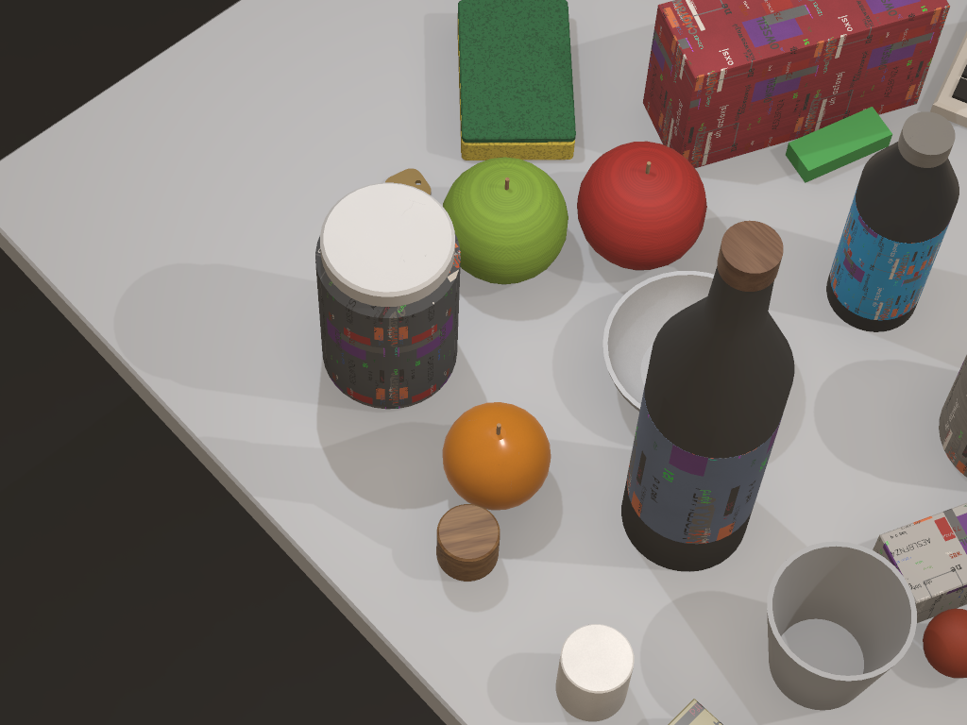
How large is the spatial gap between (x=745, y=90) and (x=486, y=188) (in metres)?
0.179

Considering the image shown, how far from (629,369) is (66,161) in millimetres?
394

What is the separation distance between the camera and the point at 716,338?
3.590 feet

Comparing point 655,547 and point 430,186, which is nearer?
point 655,547

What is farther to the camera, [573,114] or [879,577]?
[573,114]

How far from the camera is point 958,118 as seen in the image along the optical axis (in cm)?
144.5

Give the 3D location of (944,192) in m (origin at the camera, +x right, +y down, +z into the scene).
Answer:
(0.267, -0.099, 1.258)

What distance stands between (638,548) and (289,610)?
838mm

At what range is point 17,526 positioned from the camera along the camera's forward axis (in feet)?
6.910

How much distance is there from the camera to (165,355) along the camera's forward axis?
135.0 centimetres

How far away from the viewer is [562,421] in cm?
133.5

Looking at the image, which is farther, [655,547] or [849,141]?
[849,141]

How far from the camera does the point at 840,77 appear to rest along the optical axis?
4.577 ft

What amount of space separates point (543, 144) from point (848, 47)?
0.204 meters

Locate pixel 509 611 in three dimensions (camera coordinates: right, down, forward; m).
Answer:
(0.015, 0.146, 1.273)

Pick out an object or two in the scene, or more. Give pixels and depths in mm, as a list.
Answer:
- jar (388, 295): 1218 mm
- cylinder (594, 672): 1205 mm

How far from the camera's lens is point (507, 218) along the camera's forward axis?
132.3 cm

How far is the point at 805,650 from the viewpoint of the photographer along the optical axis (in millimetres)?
1261
